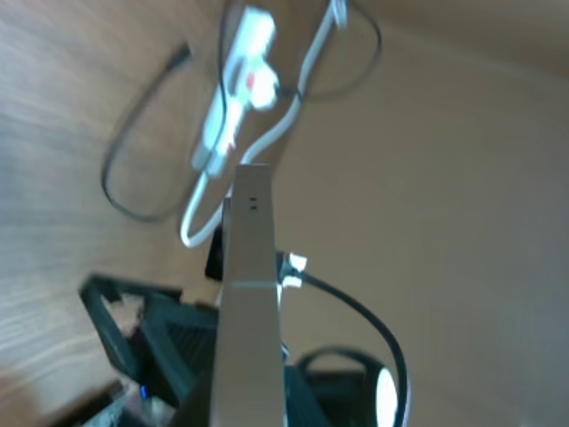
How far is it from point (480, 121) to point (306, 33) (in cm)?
37.4

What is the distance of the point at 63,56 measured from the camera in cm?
30.9

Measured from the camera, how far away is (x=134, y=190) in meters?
0.471

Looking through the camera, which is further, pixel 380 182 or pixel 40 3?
pixel 380 182

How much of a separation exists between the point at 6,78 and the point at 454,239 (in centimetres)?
82.9

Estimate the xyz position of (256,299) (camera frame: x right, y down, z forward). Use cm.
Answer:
(-0.5, 1.5, 8.2)

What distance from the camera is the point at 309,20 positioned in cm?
78.1

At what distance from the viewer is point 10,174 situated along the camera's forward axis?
30.5cm

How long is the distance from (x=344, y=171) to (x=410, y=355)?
39.5 cm

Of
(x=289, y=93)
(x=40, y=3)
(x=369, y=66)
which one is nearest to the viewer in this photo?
(x=40, y=3)

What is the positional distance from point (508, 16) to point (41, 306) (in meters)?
0.777

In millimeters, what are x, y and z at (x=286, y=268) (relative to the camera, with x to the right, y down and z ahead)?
(1, 38, 317)

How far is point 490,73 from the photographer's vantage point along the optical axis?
0.900 m

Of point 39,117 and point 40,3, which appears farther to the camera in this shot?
point 39,117

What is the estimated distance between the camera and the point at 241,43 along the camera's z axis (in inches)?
21.71

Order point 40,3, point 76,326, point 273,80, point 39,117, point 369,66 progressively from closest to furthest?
point 40,3, point 39,117, point 76,326, point 273,80, point 369,66

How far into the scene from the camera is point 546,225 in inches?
34.99

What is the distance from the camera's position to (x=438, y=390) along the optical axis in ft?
3.088

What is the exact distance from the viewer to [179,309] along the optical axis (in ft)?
0.765

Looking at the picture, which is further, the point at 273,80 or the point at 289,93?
the point at 289,93

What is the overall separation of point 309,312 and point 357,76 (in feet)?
1.626

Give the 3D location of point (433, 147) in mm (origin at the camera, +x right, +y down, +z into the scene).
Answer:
(286, -128, 923)

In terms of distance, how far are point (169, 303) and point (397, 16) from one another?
32.81 inches
